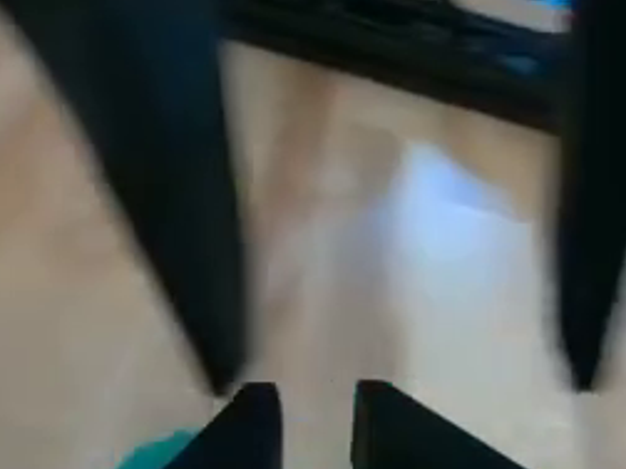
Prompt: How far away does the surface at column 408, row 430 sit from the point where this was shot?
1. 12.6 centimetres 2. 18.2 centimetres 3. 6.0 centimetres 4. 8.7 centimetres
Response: 4.

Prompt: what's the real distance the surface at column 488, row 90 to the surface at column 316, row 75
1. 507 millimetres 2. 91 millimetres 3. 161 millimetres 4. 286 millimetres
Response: 2.

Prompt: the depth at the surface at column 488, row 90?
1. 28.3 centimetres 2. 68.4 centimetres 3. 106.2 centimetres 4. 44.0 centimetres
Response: 4.

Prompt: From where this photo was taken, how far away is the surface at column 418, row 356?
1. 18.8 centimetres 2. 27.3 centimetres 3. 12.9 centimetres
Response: 2.

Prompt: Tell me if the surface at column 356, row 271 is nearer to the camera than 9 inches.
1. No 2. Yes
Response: 1.

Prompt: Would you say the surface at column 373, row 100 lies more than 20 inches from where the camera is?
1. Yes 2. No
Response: 2.

